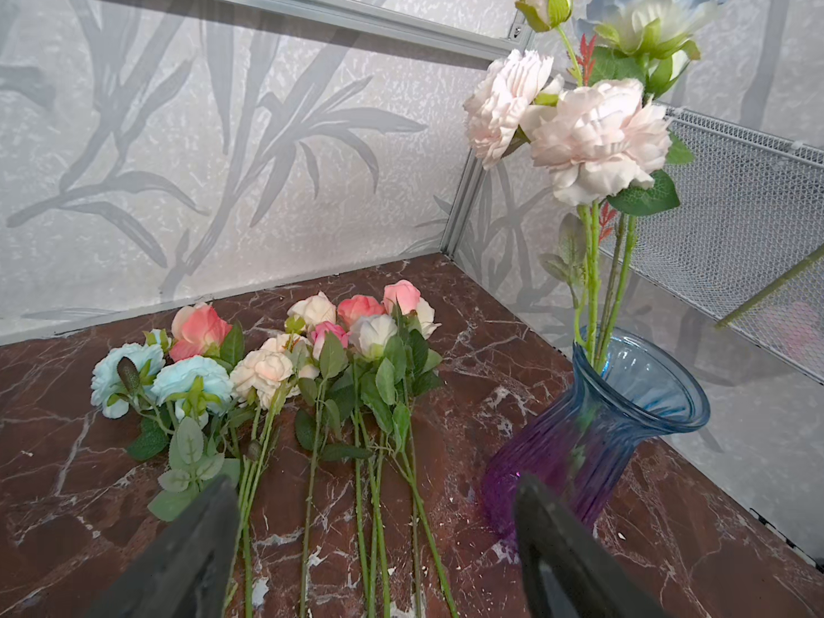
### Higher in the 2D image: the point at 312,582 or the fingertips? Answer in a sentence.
In the 2D image, the fingertips appear higher than the point at 312,582.

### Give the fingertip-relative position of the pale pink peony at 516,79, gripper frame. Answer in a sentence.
Head 3.8in right, 3.5in up and 8.3in forward.

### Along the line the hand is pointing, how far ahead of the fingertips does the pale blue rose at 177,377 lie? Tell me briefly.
About 10.0in, forward only.

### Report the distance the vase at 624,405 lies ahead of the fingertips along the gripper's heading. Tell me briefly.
About 5.4in, forward only.

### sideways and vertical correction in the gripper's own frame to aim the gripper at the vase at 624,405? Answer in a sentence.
Move 7.1in right and 4.1in down.

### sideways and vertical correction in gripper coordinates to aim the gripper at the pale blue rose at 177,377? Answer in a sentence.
The gripper should go 8.1in left and 6.9in down.

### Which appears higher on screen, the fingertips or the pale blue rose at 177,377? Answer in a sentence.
The pale blue rose at 177,377 is higher in the image.

